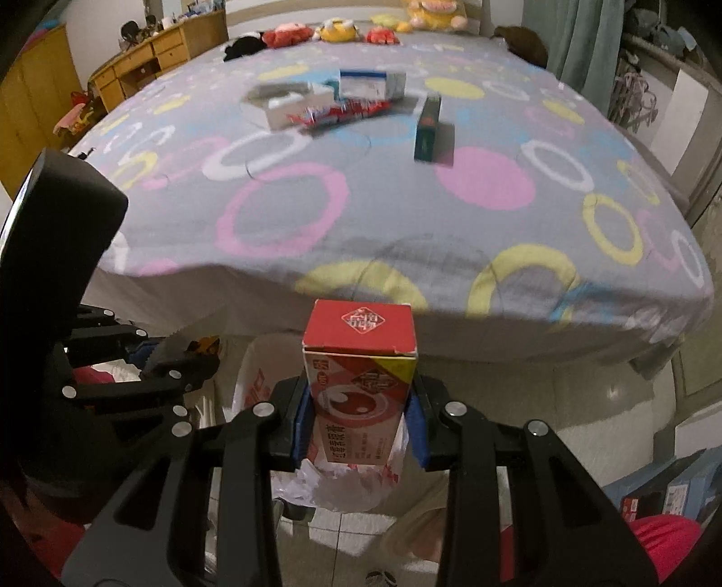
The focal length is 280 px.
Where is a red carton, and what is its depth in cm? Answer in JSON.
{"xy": [359, 349], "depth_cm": 7.6}
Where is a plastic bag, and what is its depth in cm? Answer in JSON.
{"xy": [321, 484], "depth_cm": 27.6}
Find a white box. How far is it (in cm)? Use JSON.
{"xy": [362, 84], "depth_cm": 26.7}
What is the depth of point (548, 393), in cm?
51.3
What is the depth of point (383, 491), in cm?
27.1
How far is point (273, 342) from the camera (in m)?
0.38
